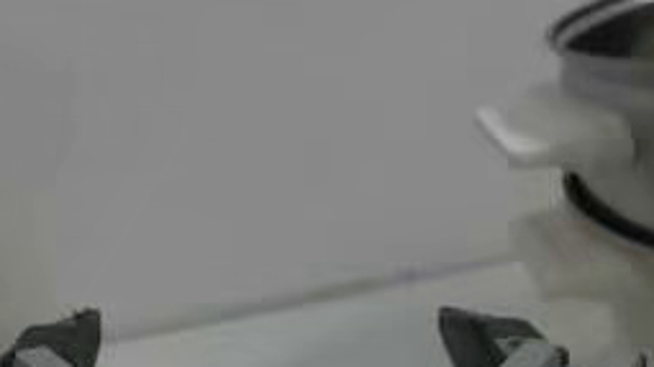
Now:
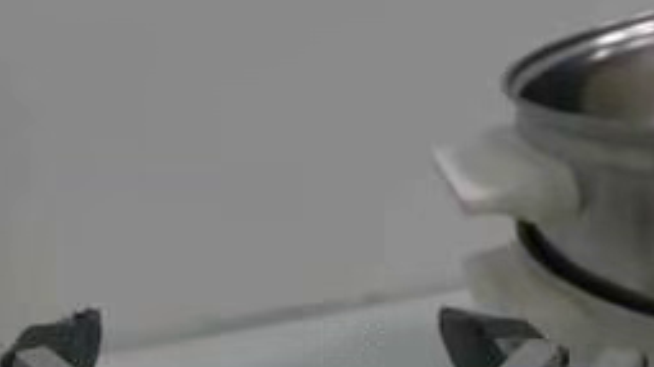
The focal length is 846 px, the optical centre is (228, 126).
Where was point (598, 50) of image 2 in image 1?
[648, 5]
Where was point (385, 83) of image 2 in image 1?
[417, 54]
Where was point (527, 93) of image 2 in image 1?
[573, 45]
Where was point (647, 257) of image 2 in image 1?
out of view
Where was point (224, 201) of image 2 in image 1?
[254, 179]
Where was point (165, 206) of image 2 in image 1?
[195, 185]
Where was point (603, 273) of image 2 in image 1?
out of view
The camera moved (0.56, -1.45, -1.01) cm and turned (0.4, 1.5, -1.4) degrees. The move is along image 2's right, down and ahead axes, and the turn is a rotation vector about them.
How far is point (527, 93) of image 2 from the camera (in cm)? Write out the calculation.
In image 1: (573, 45)
Lens distortion: small
Without the rotation = (573, 45) rotated by (-0.4, -1.5, 1.4) degrees = (549, 60)
Shift in y = 60 - 93 = -33 px
Pixels from centre = 60 - 126 = -66 px
Depth = (focal length * move down - pixels from centre * move ahead) / shift = (846 * (-1.45) - (-66) * (-1.01)) / (-33) = (-1226.7 - 66.66) / (-33) = -1293.36 / (-33) = 39.2 cm
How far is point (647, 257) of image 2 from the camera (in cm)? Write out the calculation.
In image 1: out of view, so can't triangulate
Depth: about 30.5 cm
